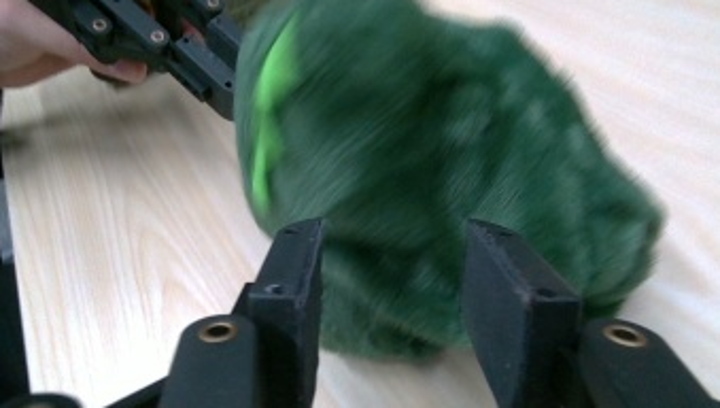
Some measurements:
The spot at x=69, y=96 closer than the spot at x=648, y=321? No.
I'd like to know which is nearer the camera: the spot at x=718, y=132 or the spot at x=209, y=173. The nearer one is the spot at x=718, y=132.
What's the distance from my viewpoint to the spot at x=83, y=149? I'd estimate 30.2 centimeters.
